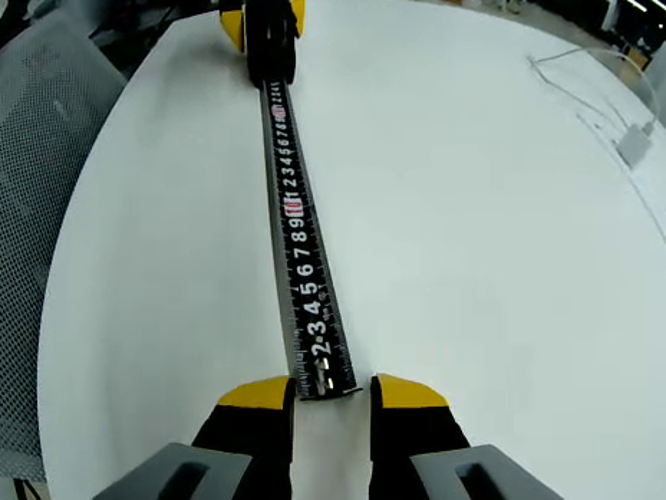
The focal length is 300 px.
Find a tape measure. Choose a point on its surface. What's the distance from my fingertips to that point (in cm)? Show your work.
Where the fingertips would meet: at (340, 365), depth ≈ 12.5 cm
Tape measure: at (315, 334), depth ≈ 13.2 cm
Ahead = object depth - fingertip depth = 13.2 - 12.5 = 0.7 cm
Right of the fingertips ≈ -1.2 cm
Down from the fingertips ≈ -1.3 cm
Distance = √(ahead² + right² + down²) = √(0.7² + (-1.2)² + (-1.3)²) = 1.9 cm
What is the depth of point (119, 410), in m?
0.108
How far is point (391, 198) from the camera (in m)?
0.186
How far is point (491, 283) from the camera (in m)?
0.156
